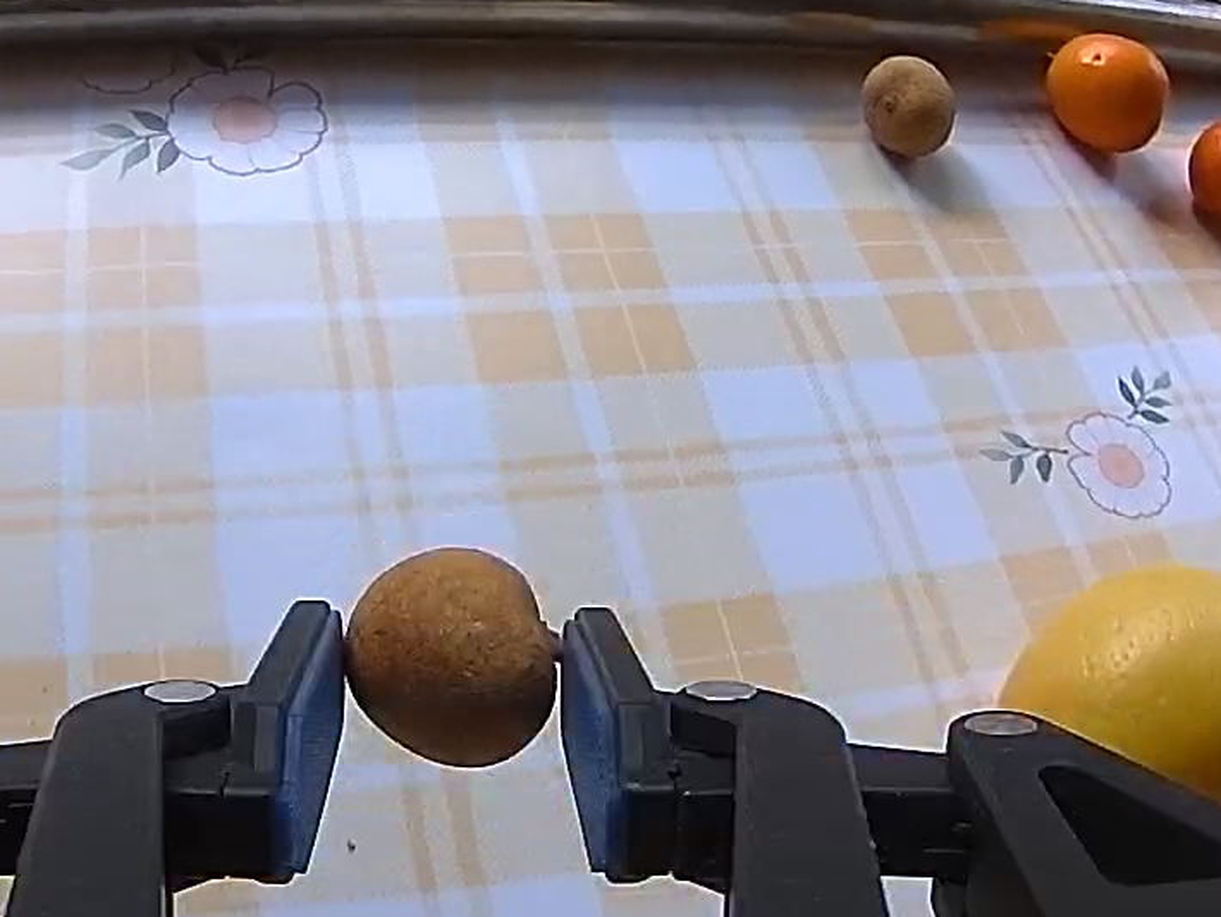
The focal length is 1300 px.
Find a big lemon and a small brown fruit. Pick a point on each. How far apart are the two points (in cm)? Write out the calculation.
Big lemon: at (1159, 661), depth ~ 19.0 cm
Small brown fruit: at (444, 639), depth ~ 14.0 cm
Difference in the image plane ~ 12.3 cm
Depth difference = 19.0 - 14.0 = 5.0 cm
Straight-line distance = sqrt(difference in the image plane**2 + depth difference**2) = sqrt(12.3**2 + 5.0**2) = 13.3 cm
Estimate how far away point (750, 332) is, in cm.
29.1
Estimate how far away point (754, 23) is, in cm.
35.0
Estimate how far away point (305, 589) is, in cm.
23.5
